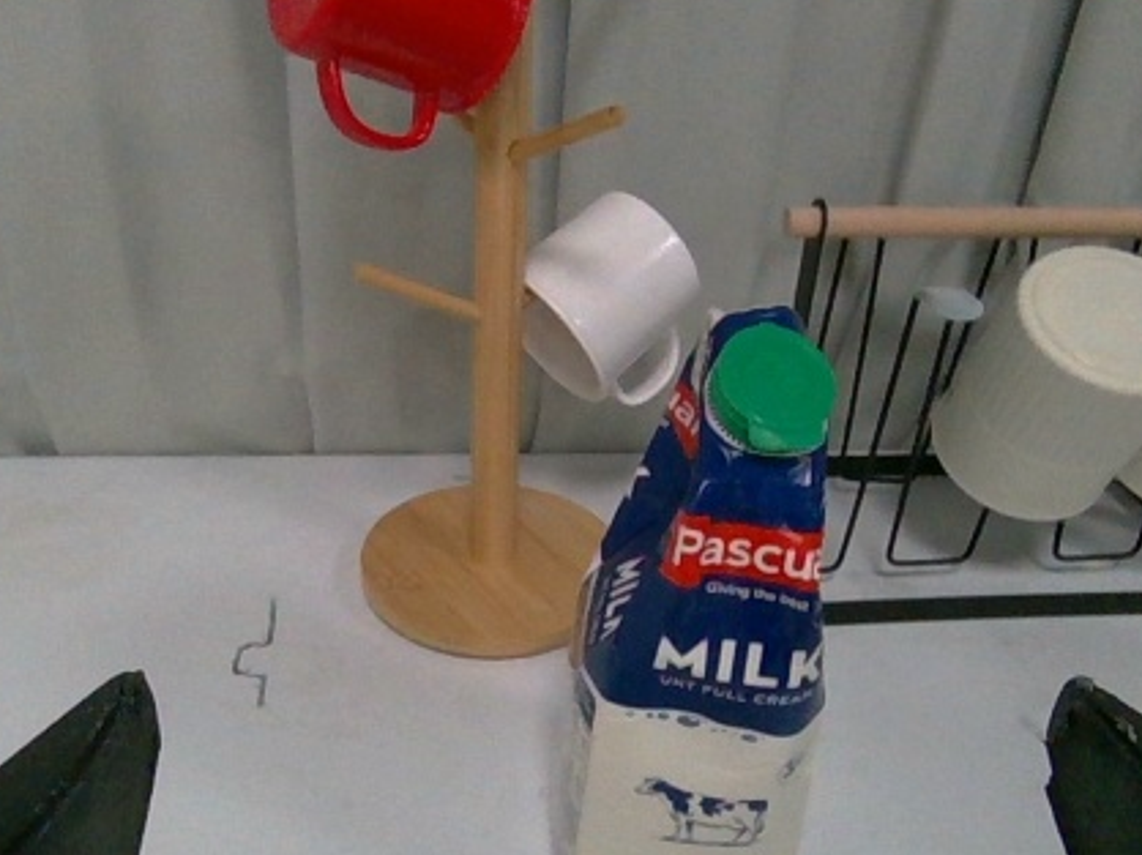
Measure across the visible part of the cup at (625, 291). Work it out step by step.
Real span ~ 8.3 cm
Endpoints: (546, 371), (679, 238)
Apparent span = sqrt((679 - 546)**2 + (371 - 238)**2) = 188 px
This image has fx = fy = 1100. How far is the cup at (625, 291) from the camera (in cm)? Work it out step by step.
Distance from the camera = focal length * real span / apparent span = 1100 * 8.3 / 188 = 48.6 cm
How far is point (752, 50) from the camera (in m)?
0.480
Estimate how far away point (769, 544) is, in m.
0.264
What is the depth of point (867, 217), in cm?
46.3
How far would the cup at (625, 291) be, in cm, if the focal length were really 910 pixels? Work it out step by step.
Distance from the camera = focal length * real span / apparent span = 910 * 8.3 / 188 = 40.2 cm
